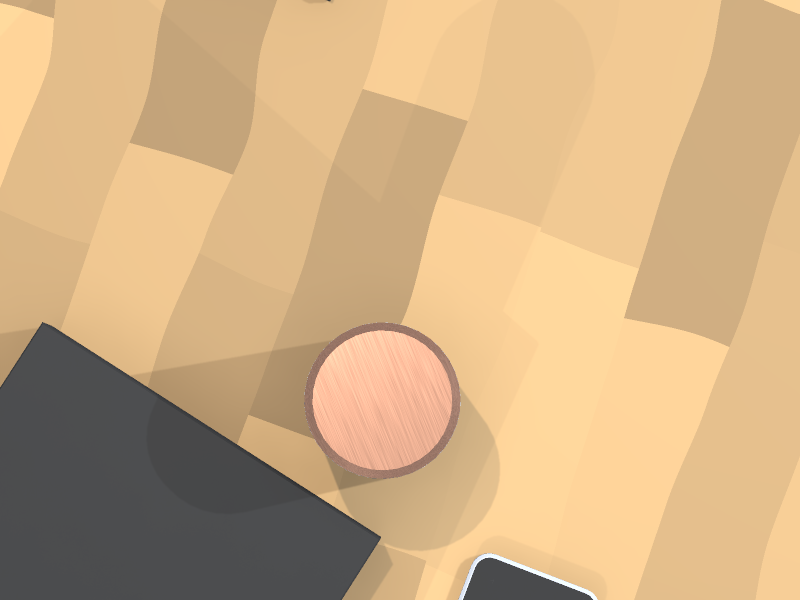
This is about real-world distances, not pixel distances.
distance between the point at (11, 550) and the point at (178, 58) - 0.27 m
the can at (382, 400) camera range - 1.35 m
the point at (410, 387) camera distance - 1.35 m
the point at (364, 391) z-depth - 1.35 m
